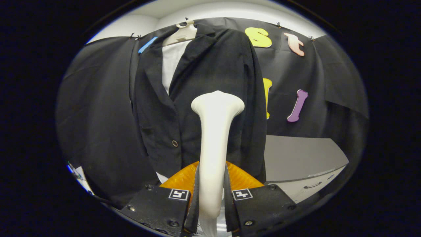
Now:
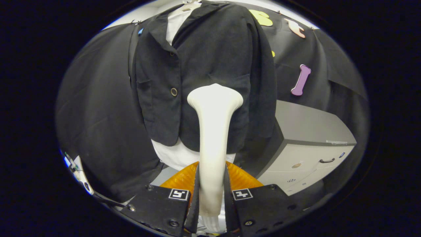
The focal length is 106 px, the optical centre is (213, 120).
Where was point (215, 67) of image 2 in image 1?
hidden
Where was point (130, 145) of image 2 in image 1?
[131, 165]
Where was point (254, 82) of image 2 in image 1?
[245, 134]
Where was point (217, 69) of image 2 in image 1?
hidden
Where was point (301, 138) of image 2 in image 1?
[283, 179]
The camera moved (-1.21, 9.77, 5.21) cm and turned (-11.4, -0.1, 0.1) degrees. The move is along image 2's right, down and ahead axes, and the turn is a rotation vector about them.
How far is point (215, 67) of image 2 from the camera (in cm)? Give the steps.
In image 1: hidden, so can't triangulate
Depth ≈ 20.8 cm
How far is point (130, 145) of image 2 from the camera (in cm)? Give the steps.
In image 1: (131, 165)
Lens distortion: too large to triangulate
Depth ≈ 79.6 cm
